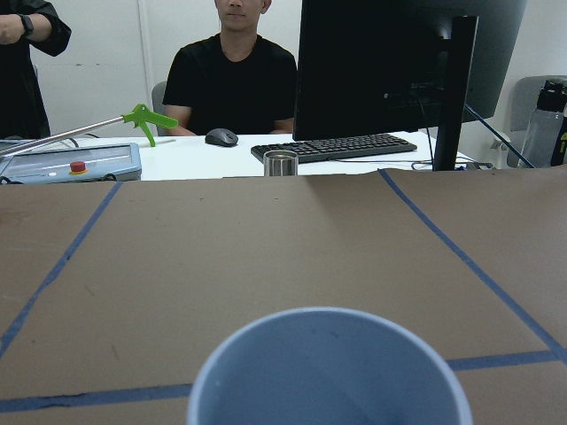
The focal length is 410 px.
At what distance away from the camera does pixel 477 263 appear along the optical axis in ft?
1.34

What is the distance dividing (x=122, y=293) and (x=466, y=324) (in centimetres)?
28.7

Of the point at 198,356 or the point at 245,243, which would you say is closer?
the point at 198,356

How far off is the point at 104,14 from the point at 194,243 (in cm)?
224.2

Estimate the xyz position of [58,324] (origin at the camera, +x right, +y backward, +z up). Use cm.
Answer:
(-17.6, -31.9, -8.9)

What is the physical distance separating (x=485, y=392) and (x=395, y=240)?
0.682ft

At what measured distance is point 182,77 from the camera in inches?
57.03

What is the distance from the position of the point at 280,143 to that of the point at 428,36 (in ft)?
1.84

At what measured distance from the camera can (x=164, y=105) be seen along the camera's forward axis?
155.4cm

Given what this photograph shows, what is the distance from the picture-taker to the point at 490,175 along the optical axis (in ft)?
2.13

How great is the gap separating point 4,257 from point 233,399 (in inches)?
14.14

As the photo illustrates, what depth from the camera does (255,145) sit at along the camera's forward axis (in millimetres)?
1184

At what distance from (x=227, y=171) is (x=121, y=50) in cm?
170.5

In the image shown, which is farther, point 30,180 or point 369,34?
point 30,180

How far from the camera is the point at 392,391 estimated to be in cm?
17.1

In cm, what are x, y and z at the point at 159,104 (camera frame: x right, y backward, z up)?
(-48.7, -158.8, 41.2)

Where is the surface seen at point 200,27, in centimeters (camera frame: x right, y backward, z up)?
(-47.0, -229.4, 103.3)

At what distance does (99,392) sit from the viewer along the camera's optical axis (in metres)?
0.26

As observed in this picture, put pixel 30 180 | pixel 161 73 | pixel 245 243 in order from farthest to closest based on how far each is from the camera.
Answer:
pixel 161 73
pixel 30 180
pixel 245 243

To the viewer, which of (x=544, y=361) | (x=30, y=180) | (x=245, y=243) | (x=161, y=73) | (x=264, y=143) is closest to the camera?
(x=544, y=361)

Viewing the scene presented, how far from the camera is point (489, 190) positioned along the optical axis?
0.59 m

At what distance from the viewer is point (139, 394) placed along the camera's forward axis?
25.8cm

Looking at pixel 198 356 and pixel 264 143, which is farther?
pixel 264 143
